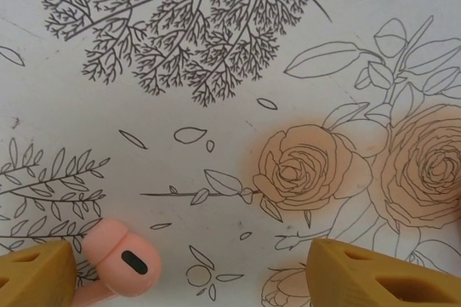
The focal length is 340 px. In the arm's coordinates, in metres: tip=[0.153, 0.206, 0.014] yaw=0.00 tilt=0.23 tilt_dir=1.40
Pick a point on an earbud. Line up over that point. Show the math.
Earbud: at (122, 258)
Going straight down, the gripper lands at: (191, 247)
Gap right in the picture ≈ -0.018 m
Gap up in the picture ≈ 0.004 m
Picture right, in the arm's axes = (cos(yaw), sin(yaw)) = (cos(0.00), sin(0.00)) = (1.000, 0.000)
Picture up, in the arm's axes = (-sin(yaw), cos(yaw)) = (0.000, 1.000)
Move = gap right × picture right + gap up × picture up = -0.018 × (1.000, 0.000) + 0.004 × (0.000, 1.000) = (-0.018, 0.004) m
New position = tip + move = (0.153, 0.206) + (-0.018, 0.004) = (0.135, 0.210) m
Length of the move = √((-0.018)² + 0.004²) = 0.018 m
Lined up before the move (within 0.02 m)? 0.018 < 0.02, so yes
